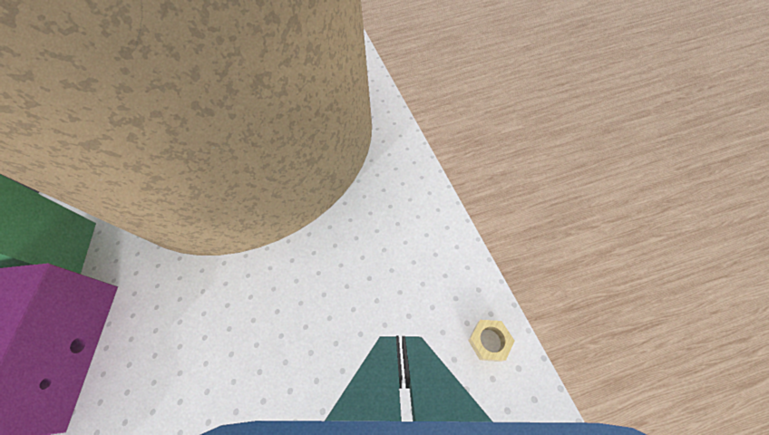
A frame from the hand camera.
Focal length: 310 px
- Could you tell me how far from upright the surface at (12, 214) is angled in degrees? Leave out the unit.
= 0
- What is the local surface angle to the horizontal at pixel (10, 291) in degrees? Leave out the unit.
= 0
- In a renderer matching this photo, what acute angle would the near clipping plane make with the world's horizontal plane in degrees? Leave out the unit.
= 29
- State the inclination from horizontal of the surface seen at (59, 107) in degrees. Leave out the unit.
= 87
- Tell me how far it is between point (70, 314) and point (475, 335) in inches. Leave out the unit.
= 7.4
